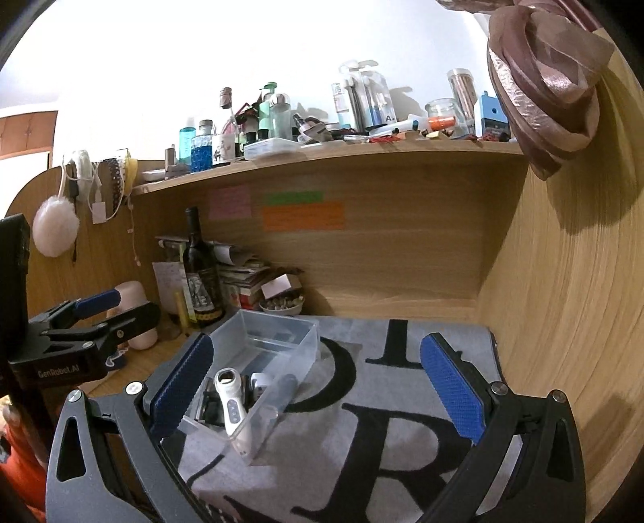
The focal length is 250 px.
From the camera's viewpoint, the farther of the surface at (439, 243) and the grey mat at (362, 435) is the surface at (439, 243).
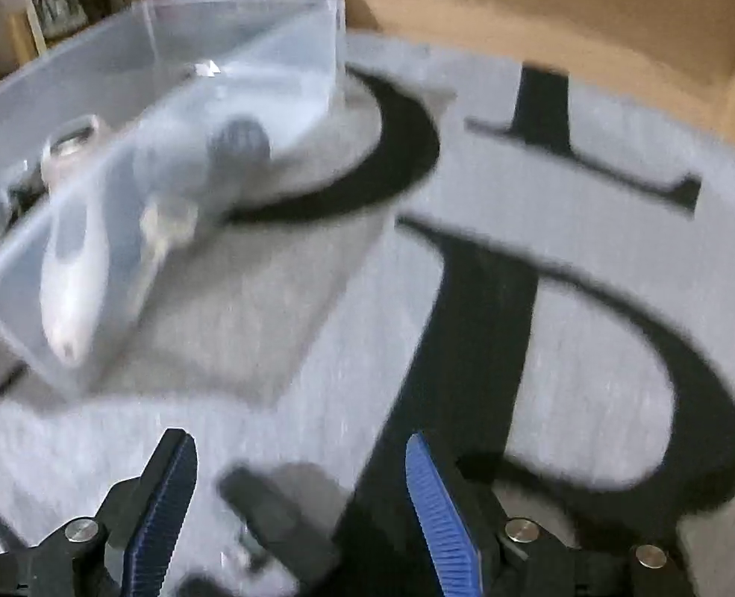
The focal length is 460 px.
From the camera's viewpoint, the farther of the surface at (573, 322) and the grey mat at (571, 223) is the grey mat at (571, 223).
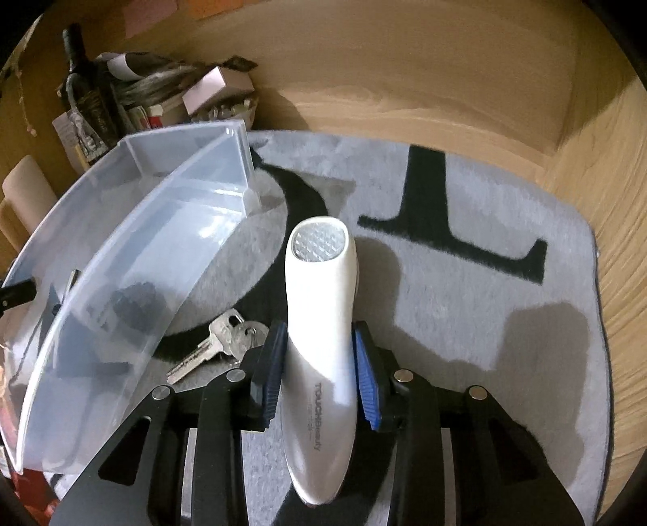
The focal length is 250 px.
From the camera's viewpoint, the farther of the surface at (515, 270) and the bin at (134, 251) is the surface at (515, 270).
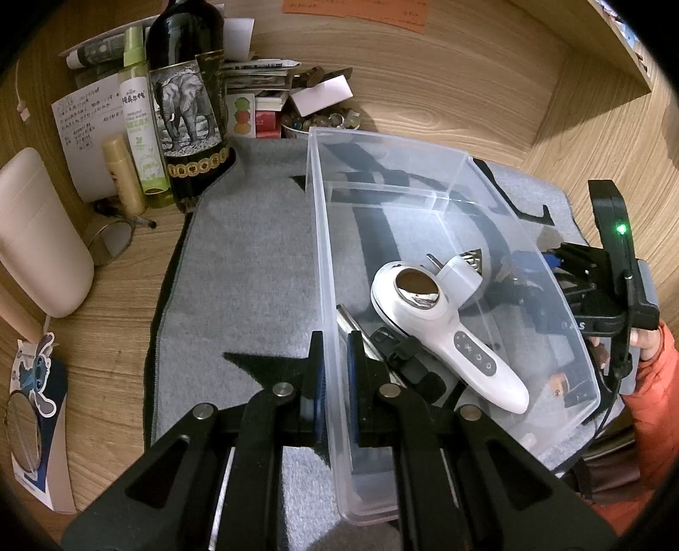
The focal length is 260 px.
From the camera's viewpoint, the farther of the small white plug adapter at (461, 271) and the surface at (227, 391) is the small white plug adapter at (461, 271).
